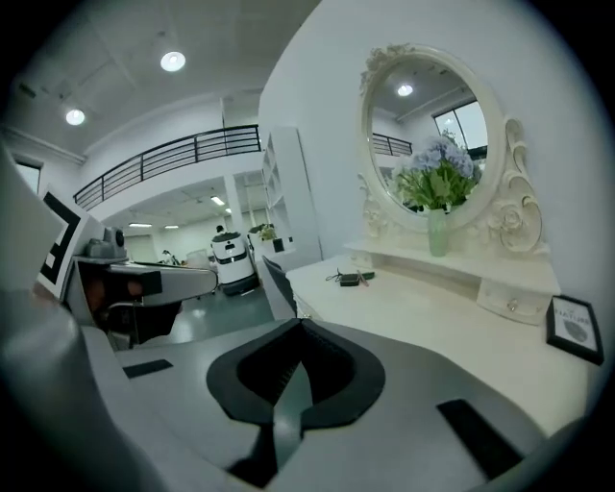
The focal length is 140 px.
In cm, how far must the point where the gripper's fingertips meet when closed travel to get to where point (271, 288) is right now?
123.0

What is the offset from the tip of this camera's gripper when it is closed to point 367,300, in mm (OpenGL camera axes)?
(183, -97, -277)

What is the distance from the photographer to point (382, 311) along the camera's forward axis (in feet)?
1.052

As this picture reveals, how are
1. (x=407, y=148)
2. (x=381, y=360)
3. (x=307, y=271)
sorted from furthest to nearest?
(x=307, y=271), (x=407, y=148), (x=381, y=360)

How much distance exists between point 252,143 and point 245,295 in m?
3.468

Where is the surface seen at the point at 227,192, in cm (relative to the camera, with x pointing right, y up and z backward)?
(-175.6, 123.3, -291.5)

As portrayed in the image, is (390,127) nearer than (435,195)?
No

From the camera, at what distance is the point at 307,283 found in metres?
0.575

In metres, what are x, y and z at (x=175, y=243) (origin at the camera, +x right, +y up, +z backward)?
(-4.068, 0.129, -3.649)

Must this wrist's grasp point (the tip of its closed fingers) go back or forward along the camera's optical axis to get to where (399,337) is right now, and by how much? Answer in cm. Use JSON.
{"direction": "forward", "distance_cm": 12.6}

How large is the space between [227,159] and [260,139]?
2.929 ft

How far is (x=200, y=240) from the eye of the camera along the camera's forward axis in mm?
3879

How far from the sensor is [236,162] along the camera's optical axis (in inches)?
114.29

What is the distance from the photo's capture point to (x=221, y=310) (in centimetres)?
192.7

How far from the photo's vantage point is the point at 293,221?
1275 mm

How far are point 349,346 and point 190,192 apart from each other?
180.38 inches

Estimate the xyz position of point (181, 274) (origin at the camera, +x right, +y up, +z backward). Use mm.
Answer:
(-116, -25, -110)

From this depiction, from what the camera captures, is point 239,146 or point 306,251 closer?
point 306,251

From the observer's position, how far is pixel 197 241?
3.855 m

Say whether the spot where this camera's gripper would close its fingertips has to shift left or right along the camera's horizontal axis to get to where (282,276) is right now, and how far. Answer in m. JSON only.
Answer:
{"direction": "left", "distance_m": 0.130}

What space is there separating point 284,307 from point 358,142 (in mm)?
1373

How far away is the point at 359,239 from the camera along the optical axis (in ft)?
2.473

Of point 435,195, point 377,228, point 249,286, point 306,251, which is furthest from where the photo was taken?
point 249,286

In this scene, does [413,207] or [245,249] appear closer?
[413,207]

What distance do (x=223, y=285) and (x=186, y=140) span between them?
11.973 ft

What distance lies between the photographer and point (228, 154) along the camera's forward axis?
287.2 cm

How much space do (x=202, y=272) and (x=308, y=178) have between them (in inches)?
51.24
